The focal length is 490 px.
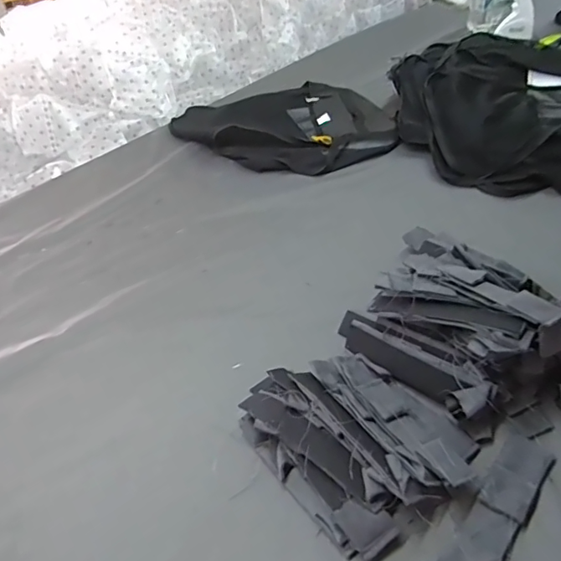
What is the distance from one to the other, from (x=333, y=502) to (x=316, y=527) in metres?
0.033

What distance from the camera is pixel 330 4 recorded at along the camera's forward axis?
2243 millimetres

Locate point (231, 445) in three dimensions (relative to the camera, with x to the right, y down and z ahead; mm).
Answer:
(-61, 201, 607)

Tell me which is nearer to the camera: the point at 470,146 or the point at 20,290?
the point at 20,290

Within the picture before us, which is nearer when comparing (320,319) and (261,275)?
(320,319)

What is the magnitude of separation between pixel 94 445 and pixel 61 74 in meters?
1.370

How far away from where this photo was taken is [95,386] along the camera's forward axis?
0.676 m

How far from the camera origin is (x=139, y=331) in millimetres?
751

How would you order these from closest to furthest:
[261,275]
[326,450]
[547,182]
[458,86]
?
1. [326,450]
2. [261,275]
3. [547,182]
4. [458,86]

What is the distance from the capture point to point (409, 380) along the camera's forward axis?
65.8cm

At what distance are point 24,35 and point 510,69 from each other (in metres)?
1.698

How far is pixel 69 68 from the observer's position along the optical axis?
5.000ft

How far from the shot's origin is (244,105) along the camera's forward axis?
4.621 feet

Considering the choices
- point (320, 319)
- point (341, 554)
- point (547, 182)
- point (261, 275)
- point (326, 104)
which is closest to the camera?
point (341, 554)

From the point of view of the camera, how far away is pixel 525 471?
55.6 cm

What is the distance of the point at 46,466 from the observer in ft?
1.954

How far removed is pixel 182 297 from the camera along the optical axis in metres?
0.803

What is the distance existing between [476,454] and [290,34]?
162.3 centimetres

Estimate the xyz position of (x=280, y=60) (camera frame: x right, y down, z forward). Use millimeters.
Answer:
(-5, -788, 1749)

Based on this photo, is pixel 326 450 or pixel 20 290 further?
pixel 20 290

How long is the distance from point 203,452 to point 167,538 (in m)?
0.104

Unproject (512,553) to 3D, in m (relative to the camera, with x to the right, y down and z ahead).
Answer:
(0.227, 0.267, 0.505)

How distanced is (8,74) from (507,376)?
177.6cm
